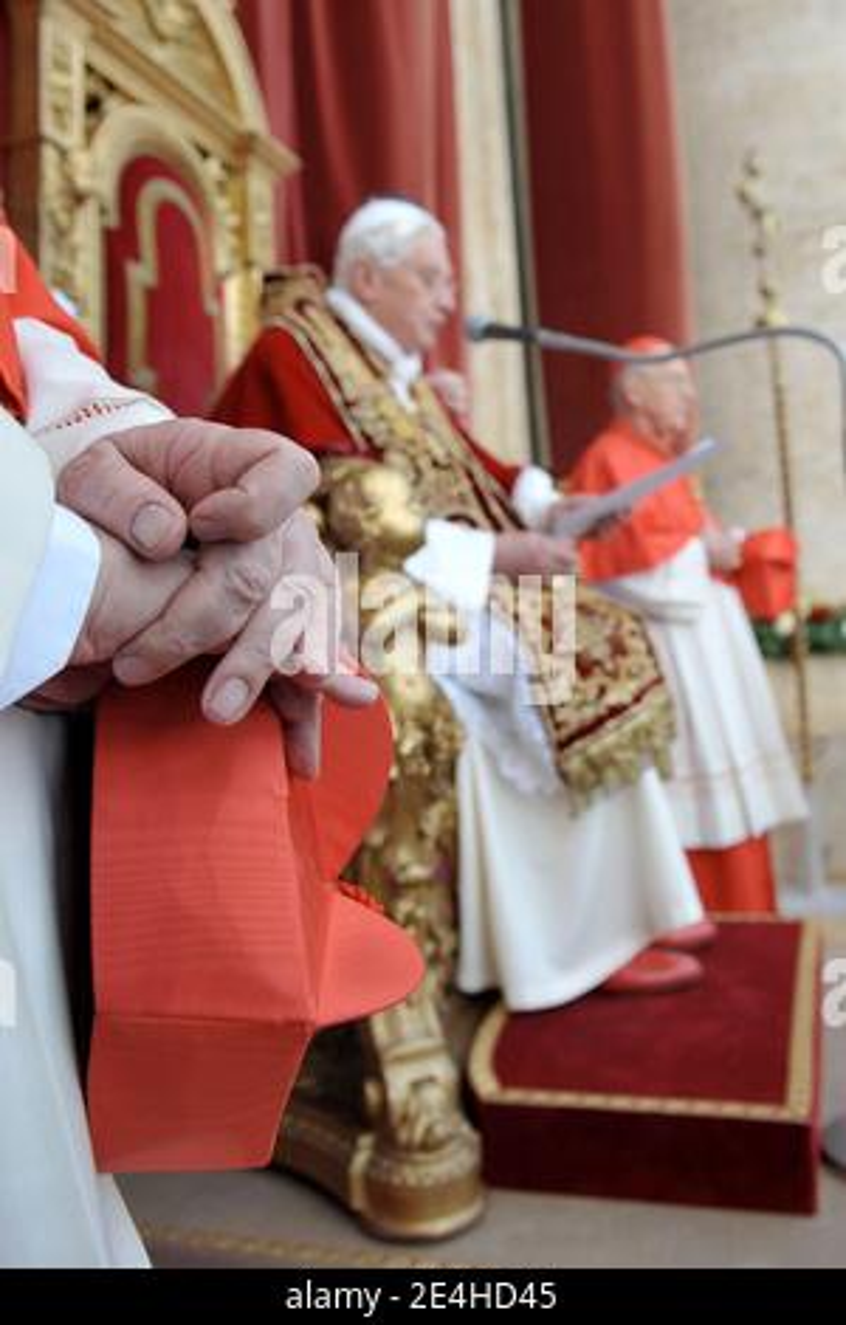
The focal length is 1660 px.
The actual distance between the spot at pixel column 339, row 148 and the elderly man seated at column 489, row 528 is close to 4.0 feet.
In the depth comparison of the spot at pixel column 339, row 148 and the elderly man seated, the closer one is the elderly man seated.
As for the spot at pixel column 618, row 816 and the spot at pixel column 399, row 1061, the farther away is the spot at pixel column 618, row 816.
